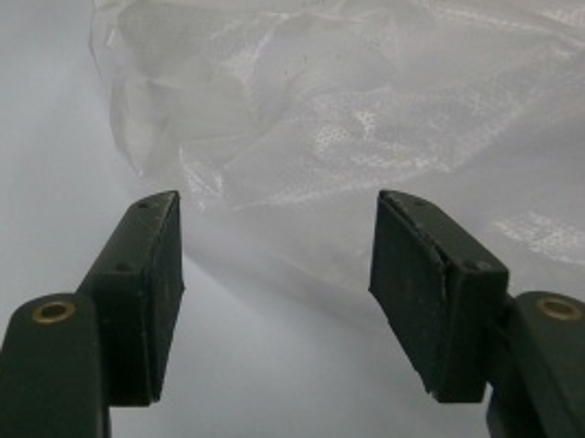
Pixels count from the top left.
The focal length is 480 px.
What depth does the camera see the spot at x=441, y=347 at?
77 mm
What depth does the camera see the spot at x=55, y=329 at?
62 mm
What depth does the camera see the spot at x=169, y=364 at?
147 mm
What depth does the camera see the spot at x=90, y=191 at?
185 mm
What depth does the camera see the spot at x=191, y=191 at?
171 mm
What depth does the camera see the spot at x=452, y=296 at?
73 mm
